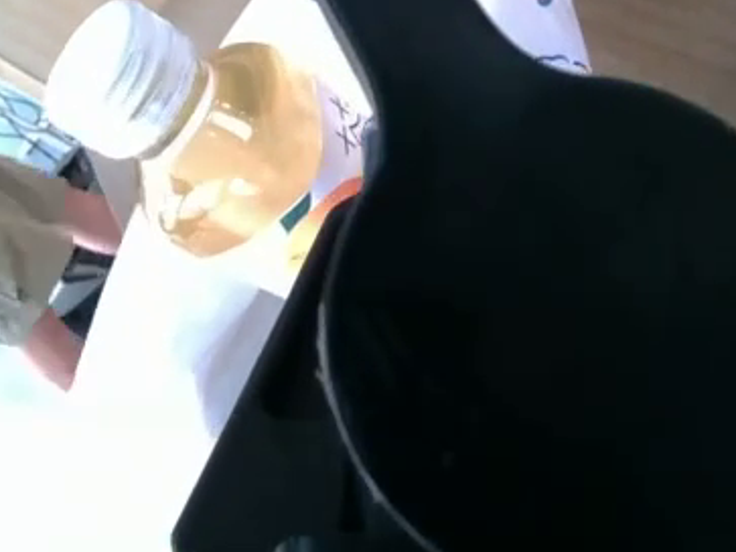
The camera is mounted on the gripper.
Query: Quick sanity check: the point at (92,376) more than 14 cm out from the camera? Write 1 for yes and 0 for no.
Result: 1
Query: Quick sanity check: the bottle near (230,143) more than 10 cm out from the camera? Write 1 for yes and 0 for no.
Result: 1
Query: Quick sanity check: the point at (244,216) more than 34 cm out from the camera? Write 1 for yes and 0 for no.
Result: 0
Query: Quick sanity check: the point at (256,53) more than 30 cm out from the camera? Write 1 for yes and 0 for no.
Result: 0
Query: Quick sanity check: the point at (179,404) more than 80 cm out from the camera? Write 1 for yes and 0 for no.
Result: 0
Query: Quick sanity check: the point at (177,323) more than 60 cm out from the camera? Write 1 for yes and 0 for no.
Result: 0
